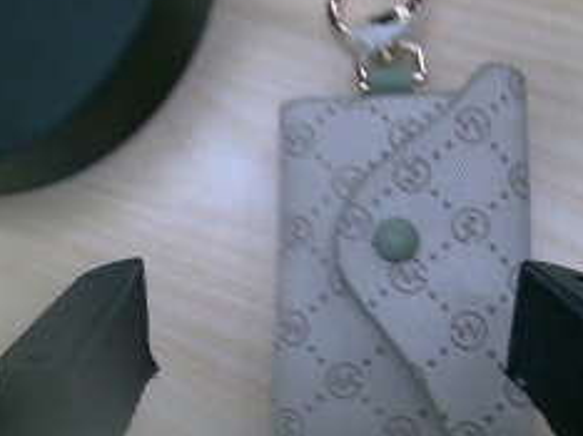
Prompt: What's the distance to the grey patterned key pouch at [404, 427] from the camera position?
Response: Its depth is about 13 centimetres.

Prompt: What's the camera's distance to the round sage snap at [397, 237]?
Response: Roughly 12 centimetres.

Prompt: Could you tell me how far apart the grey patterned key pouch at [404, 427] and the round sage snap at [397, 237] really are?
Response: Somewhere around 4 centimetres.

